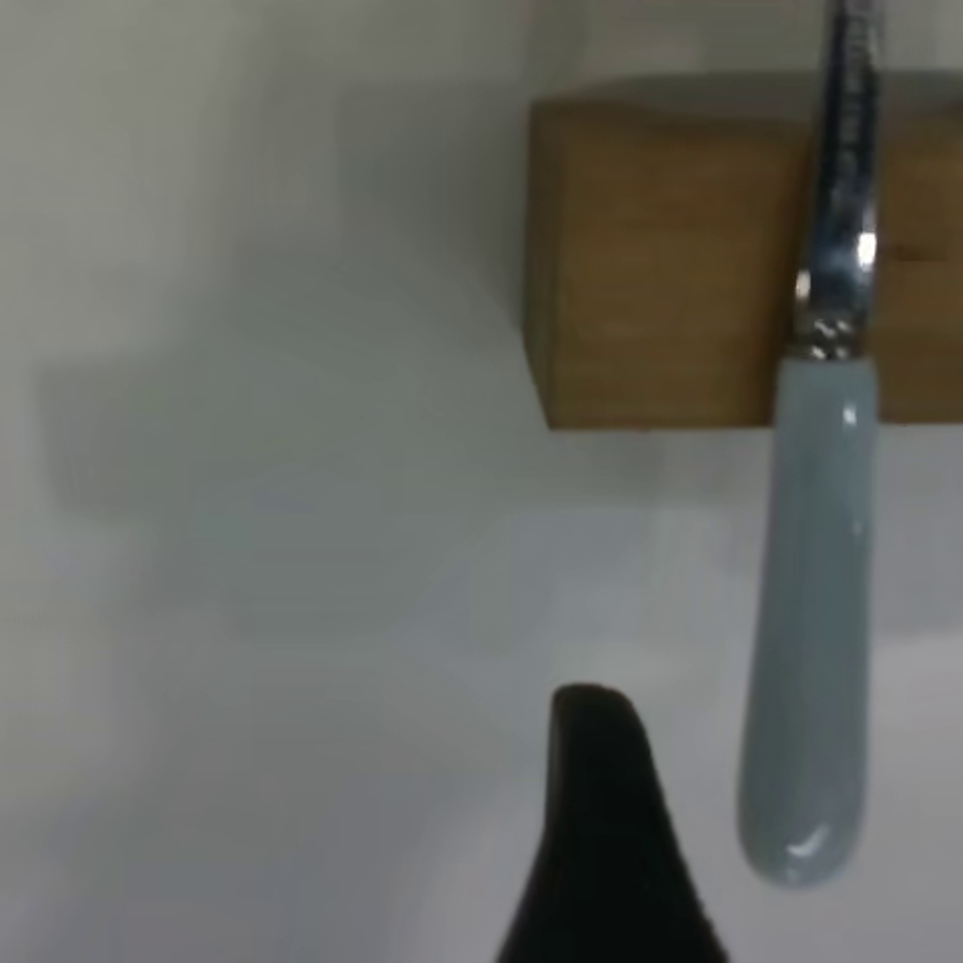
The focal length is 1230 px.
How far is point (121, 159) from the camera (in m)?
0.159
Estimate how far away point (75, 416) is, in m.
0.174
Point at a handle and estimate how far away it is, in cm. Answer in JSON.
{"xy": [807, 703], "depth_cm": 12.6}
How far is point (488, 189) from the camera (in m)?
0.160
